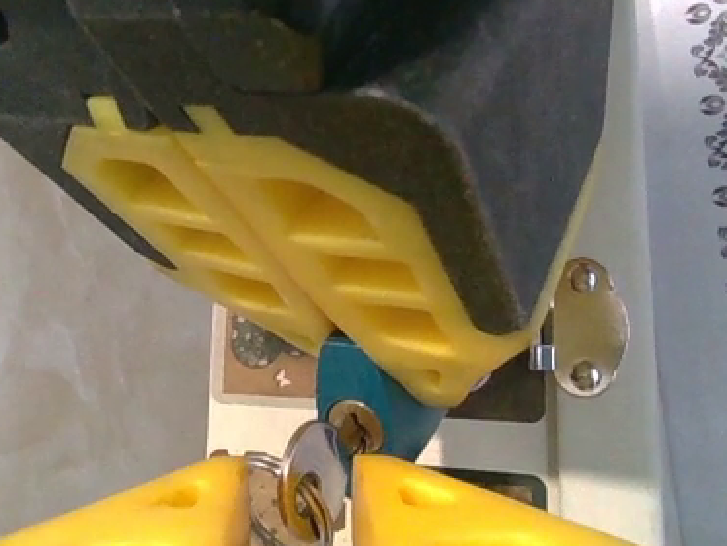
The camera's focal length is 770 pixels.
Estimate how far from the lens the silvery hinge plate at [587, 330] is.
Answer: 13.2 centimetres
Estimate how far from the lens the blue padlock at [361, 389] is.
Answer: 10.1 centimetres
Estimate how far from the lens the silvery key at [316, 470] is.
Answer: 9.7 centimetres
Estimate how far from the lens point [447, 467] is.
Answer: 14.1 centimetres
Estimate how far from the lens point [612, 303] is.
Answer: 13.2 centimetres
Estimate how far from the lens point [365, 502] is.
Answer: 8.4 centimetres
